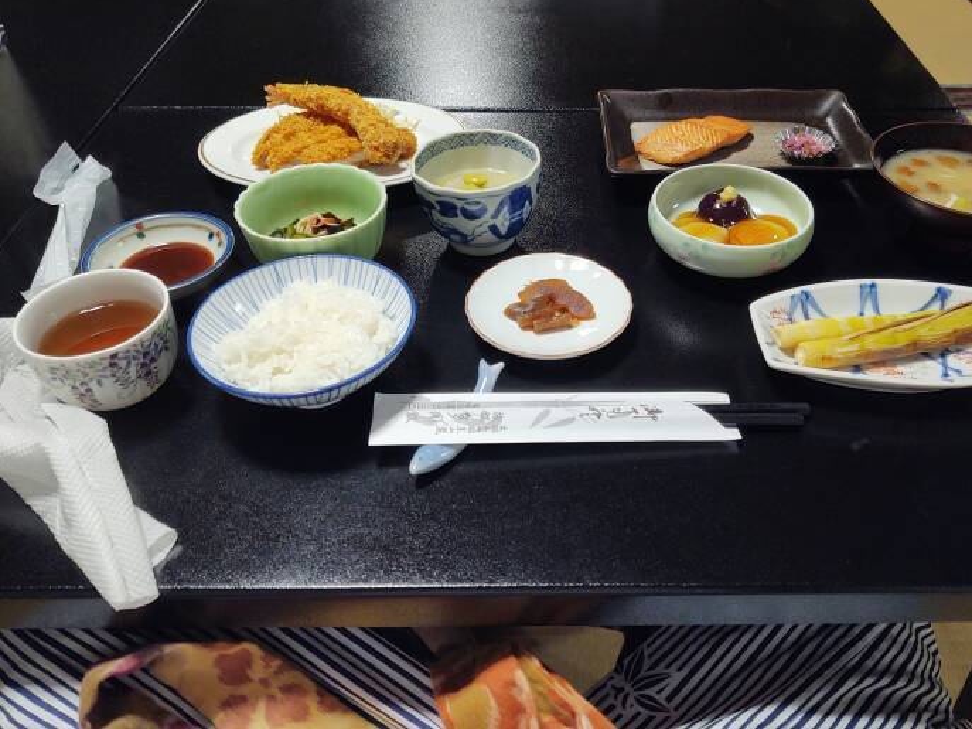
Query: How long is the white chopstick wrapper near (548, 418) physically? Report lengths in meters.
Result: 0.186 meters
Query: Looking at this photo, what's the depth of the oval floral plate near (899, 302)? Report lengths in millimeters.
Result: 619 millimeters
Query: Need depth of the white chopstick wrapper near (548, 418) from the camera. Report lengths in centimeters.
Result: 54.7 centimeters
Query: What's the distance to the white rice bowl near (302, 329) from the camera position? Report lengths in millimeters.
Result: 548 millimeters
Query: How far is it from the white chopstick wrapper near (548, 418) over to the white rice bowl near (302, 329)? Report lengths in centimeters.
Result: 13.5 centimeters
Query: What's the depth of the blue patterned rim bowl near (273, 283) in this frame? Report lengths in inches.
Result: 23.2 inches
